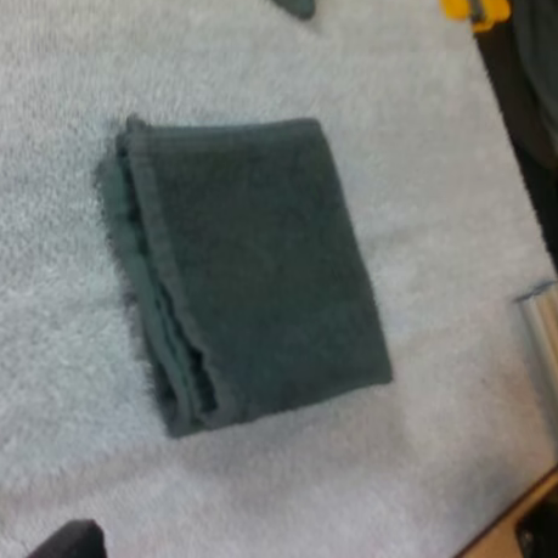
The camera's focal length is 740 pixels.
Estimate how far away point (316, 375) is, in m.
0.35
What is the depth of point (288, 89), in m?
0.37
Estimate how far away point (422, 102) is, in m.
0.46
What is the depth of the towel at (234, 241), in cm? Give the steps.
Real span ≈ 12.9 cm
Edge pixels: (202, 128), (282, 410)
Span in pixels = sqrt((282 - 202)^2 + (410 - 128)^2) = 293 px
Distance = focal length * real span / span in pixels = 740 * 12.9 / 293 = 32.6 cm
